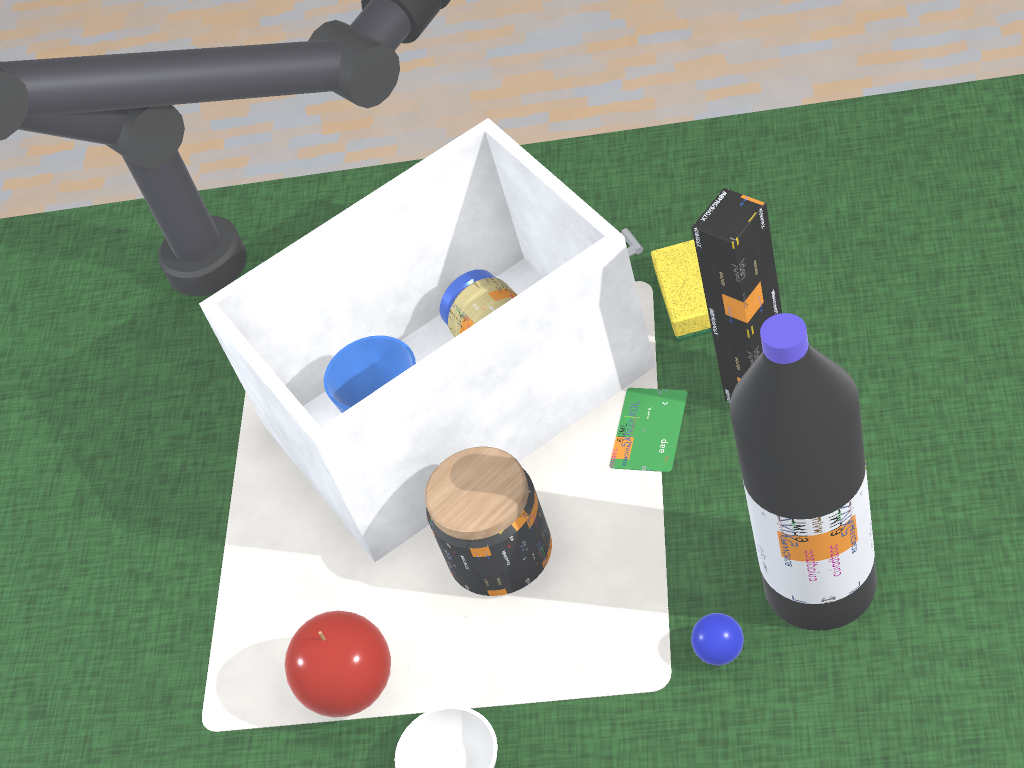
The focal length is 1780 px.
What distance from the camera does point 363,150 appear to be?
10.576ft

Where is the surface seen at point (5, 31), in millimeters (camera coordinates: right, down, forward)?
(-1047, -729, 3682)

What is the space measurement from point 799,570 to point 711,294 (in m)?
0.239

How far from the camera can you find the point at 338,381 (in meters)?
1.551

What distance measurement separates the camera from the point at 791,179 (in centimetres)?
167.1

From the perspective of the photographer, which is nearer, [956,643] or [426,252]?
[956,643]

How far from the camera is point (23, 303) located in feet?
5.868

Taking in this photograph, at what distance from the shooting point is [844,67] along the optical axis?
309.3 centimetres

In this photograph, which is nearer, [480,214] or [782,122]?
[480,214]

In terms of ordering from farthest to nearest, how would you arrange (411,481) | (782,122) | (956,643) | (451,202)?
(782,122) → (451,202) → (411,481) → (956,643)

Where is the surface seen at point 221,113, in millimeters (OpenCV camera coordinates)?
(-550, -512, 3372)

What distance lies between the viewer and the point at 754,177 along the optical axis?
66.25 inches

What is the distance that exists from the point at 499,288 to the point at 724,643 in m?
0.401

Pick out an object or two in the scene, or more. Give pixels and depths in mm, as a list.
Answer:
- jar (488, 521): 1381 mm
- bottle (805, 479): 1216 mm

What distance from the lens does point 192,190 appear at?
1.674 metres

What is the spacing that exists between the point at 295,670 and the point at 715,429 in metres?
0.410

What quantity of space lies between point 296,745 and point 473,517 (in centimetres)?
23.1

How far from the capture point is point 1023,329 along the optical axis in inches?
59.35
